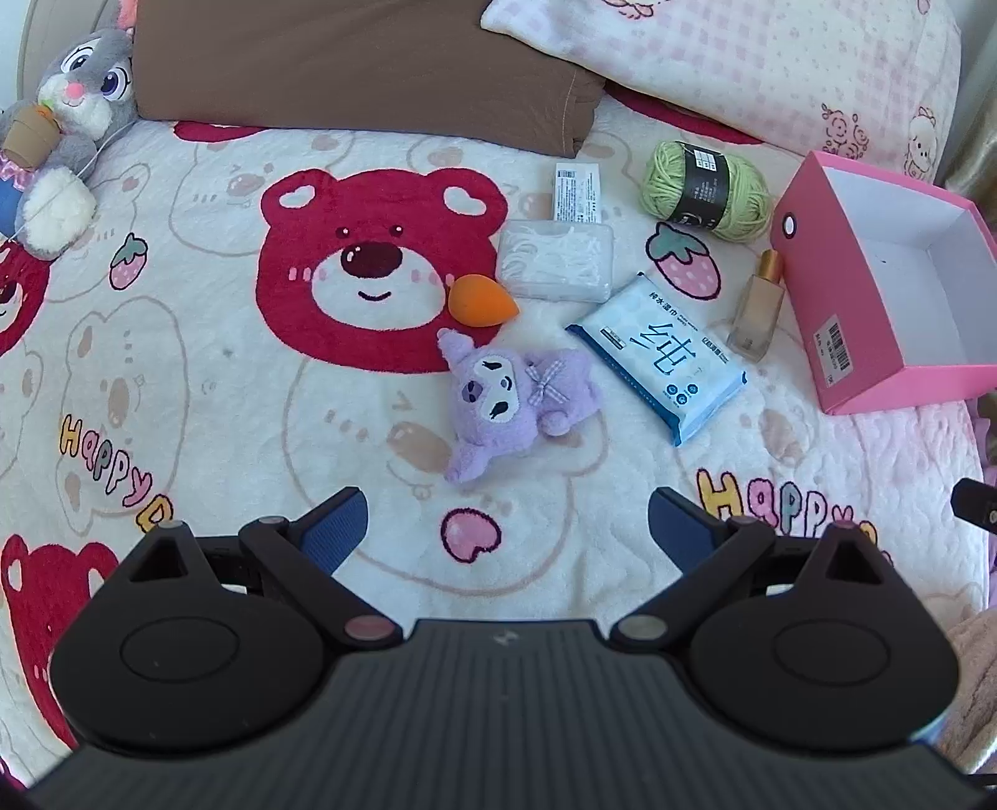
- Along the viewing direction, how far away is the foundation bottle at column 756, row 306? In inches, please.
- I'd say 13.2 inches.
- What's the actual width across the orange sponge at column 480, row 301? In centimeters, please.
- roughly 5.1 centimeters
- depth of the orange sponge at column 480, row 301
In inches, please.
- The depth is 13.3 inches.
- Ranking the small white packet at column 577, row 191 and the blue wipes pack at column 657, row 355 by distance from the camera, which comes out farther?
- The small white packet is the farther one.
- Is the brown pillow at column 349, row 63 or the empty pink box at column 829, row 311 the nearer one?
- Going with the empty pink box.
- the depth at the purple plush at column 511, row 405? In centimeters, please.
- I'd estimate 29.7 centimeters.
